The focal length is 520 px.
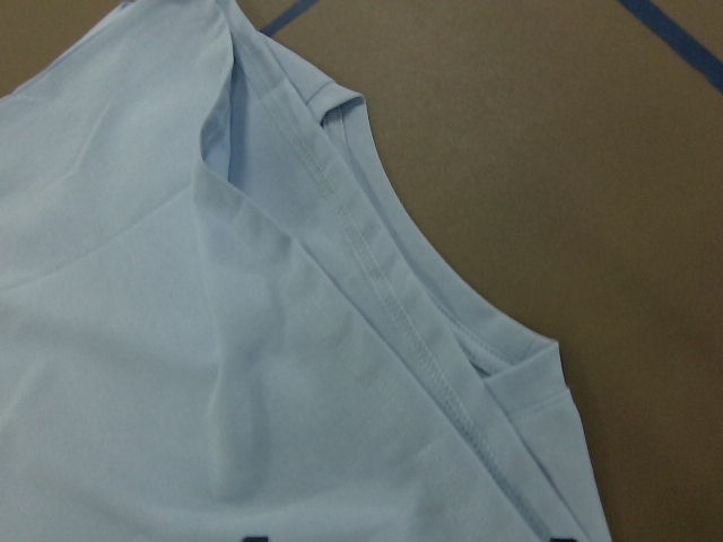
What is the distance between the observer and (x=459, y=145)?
254 mm

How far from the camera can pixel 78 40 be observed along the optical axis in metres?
0.377

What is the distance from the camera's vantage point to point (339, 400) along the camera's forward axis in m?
0.235

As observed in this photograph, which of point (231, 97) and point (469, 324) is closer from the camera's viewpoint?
point (469, 324)

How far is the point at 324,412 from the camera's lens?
0.773 ft

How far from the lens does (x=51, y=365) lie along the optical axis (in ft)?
0.971

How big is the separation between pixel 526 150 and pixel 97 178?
256 mm

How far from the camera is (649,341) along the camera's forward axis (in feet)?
0.668

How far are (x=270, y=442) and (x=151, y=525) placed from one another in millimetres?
72

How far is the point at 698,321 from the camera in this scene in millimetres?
200

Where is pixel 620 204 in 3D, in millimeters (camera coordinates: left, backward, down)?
(-109, -222, -27)

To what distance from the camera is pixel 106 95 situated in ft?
1.131

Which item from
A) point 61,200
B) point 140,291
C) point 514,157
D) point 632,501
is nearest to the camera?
point 632,501

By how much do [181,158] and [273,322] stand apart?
4.80 inches

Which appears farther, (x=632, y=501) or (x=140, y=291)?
(x=140, y=291)

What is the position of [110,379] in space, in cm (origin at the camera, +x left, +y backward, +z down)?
(13.5, -28.0, 5.9)

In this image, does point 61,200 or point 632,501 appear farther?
point 61,200

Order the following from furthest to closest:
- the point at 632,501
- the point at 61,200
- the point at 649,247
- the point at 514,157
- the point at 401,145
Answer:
the point at 61,200 > the point at 401,145 > the point at 514,157 > the point at 649,247 > the point at 632,501

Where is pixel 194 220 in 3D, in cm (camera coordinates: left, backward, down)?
(9.0, -28.0, -2.6)

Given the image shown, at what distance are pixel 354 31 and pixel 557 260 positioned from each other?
6.82 inches

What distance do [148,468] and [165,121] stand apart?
200mm

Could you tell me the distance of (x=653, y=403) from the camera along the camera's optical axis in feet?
0.647

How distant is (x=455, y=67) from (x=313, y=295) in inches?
5.39
